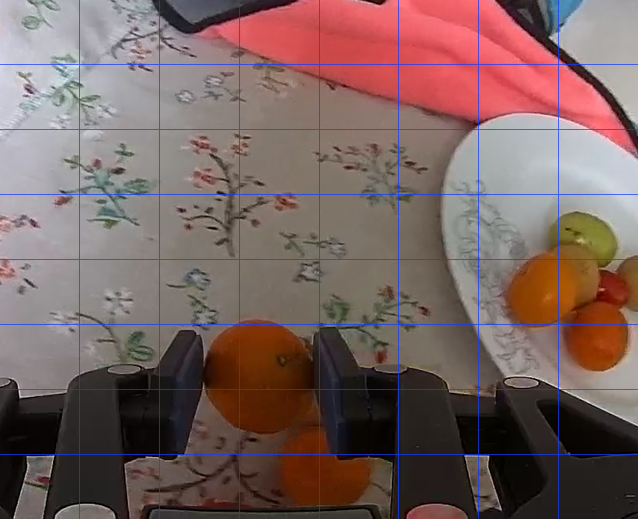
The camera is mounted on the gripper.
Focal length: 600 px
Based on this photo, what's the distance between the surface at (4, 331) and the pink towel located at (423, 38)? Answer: 25.1 centimeters
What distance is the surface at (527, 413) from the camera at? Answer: 9.0 centimeters
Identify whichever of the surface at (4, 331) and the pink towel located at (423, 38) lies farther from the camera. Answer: The pink towel located at (423, 38)
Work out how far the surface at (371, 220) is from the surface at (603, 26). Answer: 124.7 centimeters
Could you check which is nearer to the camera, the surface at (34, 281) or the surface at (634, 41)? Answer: The surface at (34, 281)
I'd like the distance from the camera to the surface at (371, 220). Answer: 27.1 centimeters
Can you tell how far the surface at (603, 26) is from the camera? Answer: 120.9 centimeters
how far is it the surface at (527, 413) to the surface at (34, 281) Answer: 18.1 centimeters
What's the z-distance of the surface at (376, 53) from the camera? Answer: 30.6 centimeters
